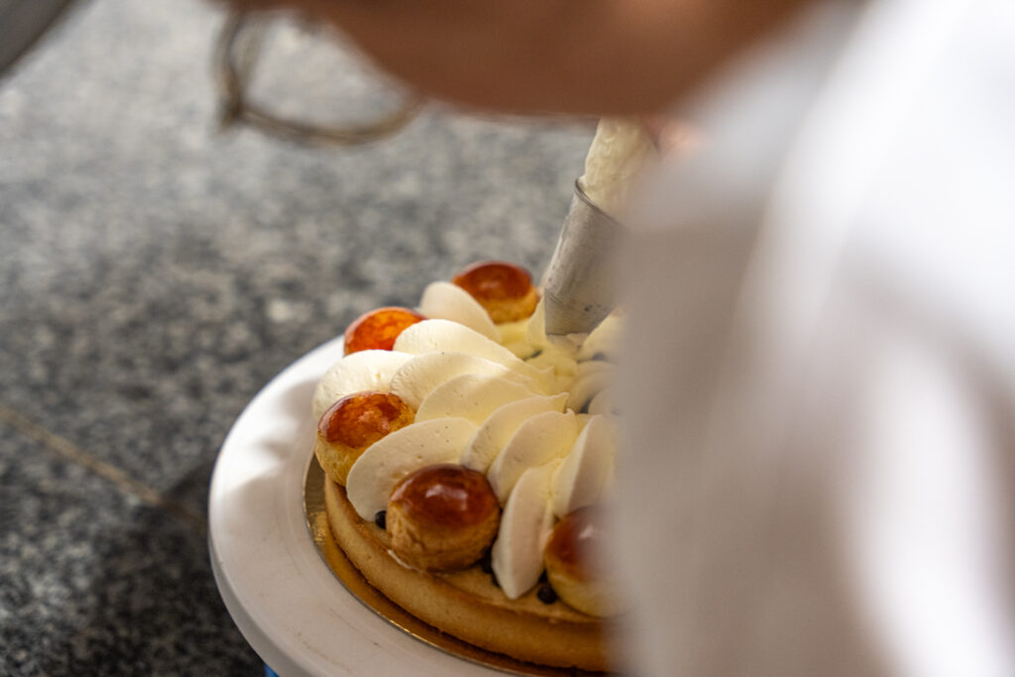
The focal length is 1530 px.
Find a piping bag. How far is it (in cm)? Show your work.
Location: (594, 234)
Endpoints: (559, 347), (626, 118)
Apparent span = √((626 - 559)² + (347 - 118)²) = 239 px
Real span ≈ 7.6 cm
Depth = focal length × real span / apparent span = 1530 × 7.6 / 239 = 48.7 cm
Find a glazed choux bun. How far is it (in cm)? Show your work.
Location: (442, 517)
Endpoints: (391, 538), (496, 496)
Apparent span = √((496 - 391)² + (538 - 496)²) = 113 px
Real span ≈ 3.6 cm
Depth = focal length × real span / apparent span = 1530 × 3.6 / 113 = 48.7 cm
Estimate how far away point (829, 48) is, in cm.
35.3
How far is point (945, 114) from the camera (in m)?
0.351
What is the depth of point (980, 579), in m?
0.352
